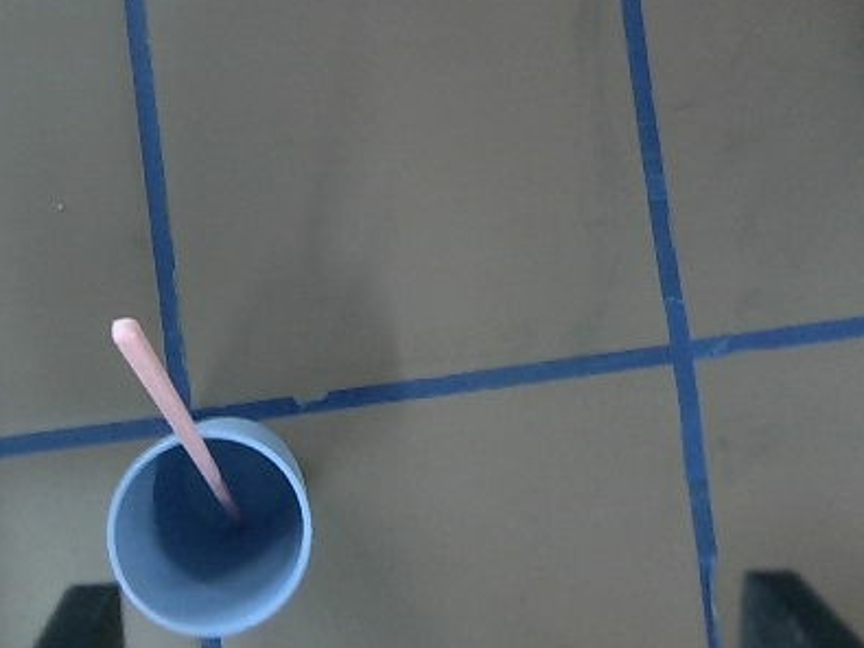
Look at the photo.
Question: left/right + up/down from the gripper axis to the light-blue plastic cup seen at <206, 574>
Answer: left 0.075 m, down 0.122 m

